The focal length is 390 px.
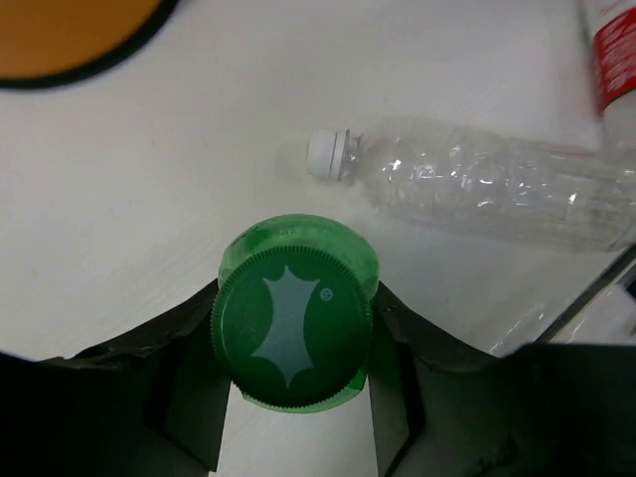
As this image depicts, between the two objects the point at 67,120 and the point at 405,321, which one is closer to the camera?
the point at 405,321

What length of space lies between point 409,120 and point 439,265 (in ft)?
0.345

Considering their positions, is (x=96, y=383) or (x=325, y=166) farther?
(x=325, y=166)

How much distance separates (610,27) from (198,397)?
13.26 inches

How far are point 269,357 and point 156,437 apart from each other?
0.028 meters

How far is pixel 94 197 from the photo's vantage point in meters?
0.264

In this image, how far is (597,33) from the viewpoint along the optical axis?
273 mm

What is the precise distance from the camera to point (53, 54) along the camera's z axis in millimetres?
273

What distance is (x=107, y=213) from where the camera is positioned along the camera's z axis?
0.263 meters

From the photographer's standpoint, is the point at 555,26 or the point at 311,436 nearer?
the point at 311,436

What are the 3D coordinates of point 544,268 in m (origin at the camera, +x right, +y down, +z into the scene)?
(0.155, 0.018, 0.266)

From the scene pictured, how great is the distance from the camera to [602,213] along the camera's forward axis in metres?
0.272

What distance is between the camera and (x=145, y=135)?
0.271m

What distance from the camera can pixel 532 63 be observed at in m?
0.287

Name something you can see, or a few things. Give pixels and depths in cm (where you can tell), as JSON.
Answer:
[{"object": "clear bottle", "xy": [497, 189]}, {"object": "green bottle", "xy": [293, 333], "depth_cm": 9.0}]

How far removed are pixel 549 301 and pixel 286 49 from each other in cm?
25.6

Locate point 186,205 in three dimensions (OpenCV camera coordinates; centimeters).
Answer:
(-9.0, -2.5, 26.5)

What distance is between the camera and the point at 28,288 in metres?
0.254
